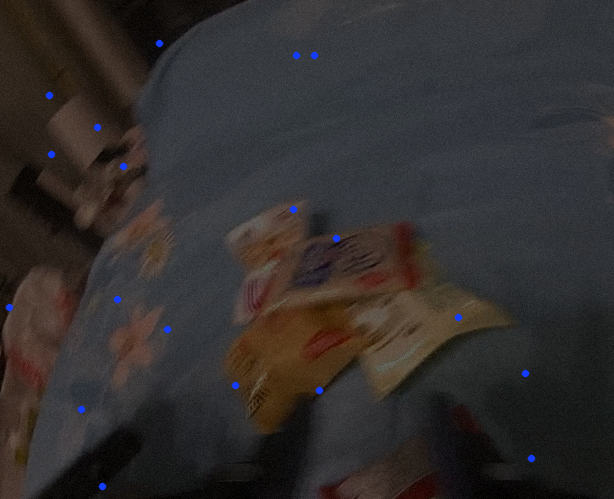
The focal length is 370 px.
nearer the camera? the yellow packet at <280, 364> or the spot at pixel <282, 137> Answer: The yellow packet at <280, 364>.
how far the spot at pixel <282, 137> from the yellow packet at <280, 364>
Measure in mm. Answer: I'd say 343 mm.
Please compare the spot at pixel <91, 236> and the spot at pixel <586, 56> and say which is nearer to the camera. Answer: The closer one is the spot at pixel <586, 56>.
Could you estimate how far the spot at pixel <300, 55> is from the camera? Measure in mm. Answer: Its depth is about 480 mm.
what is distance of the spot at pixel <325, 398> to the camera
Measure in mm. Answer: The camera is 199 mm from the spot at pixel <325, 398>.
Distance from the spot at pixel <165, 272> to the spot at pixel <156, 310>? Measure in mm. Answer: About 49 mm, straight-line.
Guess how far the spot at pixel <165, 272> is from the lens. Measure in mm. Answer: 380 mm or so.
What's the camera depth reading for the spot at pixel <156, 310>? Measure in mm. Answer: Around 346 mm.
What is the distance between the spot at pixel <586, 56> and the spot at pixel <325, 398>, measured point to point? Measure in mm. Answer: They're about 480 mm apart.
